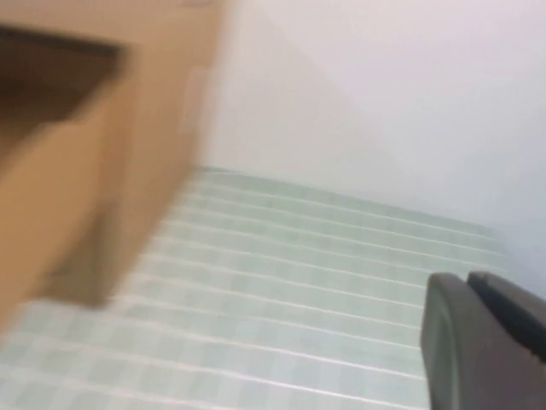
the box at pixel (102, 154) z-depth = 41.6 centimeters.
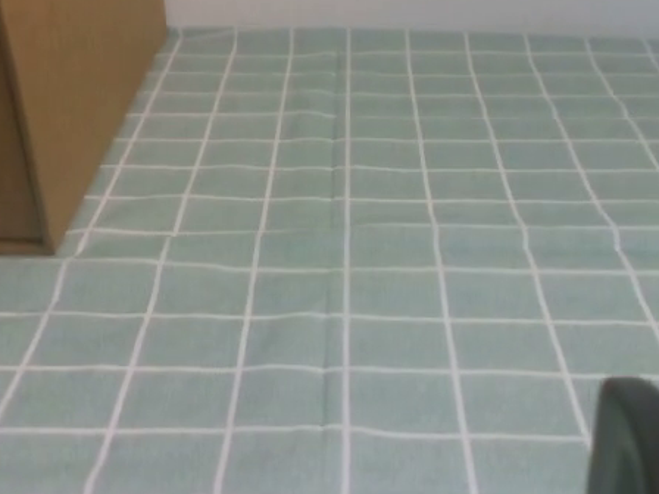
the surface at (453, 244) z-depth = 47.8 centimeters.
